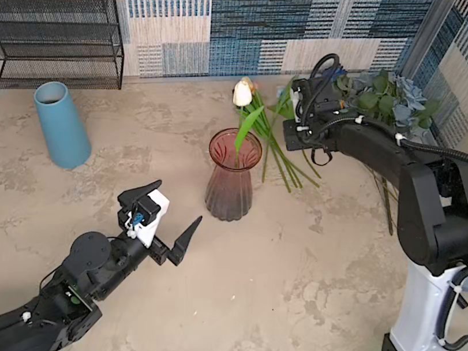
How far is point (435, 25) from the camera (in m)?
1.126
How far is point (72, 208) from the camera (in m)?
0.993
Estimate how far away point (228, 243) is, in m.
0.945
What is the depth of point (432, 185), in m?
0.537
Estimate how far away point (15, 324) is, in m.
0.544
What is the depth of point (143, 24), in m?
1.146
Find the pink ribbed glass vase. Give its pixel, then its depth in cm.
(230, 198), 102.2 cm
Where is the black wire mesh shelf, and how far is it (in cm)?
(31, 22), 112.4 cm
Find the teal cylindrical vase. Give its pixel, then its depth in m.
(66, 138), 0.974 m
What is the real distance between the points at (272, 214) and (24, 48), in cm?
77.1
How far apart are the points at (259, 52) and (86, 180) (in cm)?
59.0
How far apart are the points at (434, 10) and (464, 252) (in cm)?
77.1
